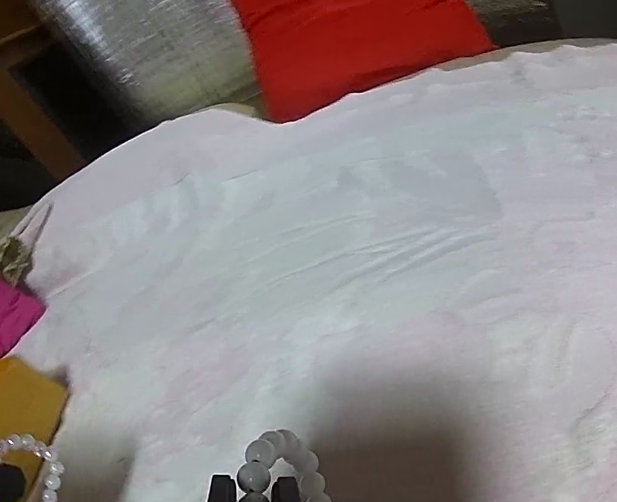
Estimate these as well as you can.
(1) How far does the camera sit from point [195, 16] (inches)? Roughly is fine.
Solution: 36 in
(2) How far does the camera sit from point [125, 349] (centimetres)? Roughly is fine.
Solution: 36 cm
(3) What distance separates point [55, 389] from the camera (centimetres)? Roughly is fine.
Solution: 33 cm
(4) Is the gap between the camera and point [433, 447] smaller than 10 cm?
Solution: no
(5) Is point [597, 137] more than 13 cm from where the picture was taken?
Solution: yes
